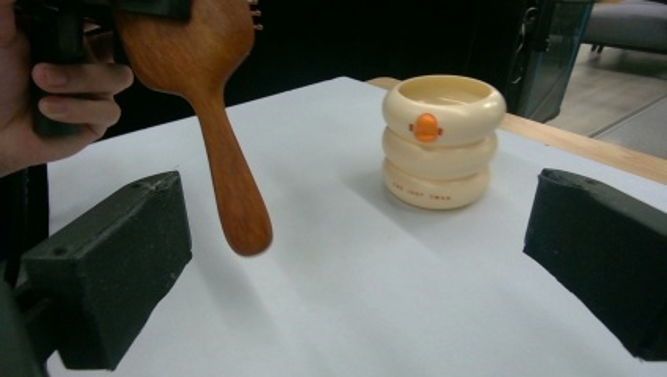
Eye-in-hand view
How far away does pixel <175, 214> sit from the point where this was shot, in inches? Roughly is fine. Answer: about 3in
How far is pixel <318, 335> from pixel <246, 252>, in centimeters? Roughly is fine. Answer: about 7cm
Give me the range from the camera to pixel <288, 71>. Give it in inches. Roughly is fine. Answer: about 34in
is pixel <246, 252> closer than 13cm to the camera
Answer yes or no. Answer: no
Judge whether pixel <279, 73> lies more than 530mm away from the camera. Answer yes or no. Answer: yes
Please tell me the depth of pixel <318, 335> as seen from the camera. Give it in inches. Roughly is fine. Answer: about 9in
